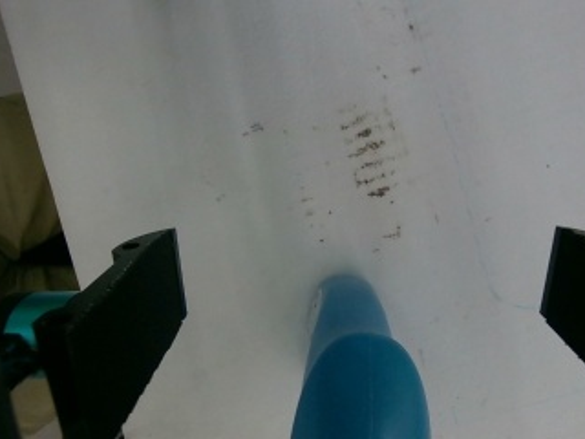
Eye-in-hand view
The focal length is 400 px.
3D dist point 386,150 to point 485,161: 7.5 cm
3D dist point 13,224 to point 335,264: 38.4 cm
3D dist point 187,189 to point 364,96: 15.1 cm
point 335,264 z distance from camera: 30.0 cm
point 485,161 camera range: 29.1 cm
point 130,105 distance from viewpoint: 30.7 cm
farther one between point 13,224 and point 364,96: point 13,224
